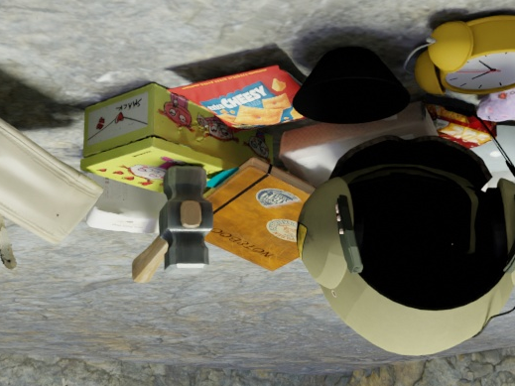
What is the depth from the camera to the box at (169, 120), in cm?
110.5
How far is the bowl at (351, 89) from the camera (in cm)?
96.1
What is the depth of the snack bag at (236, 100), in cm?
101.4
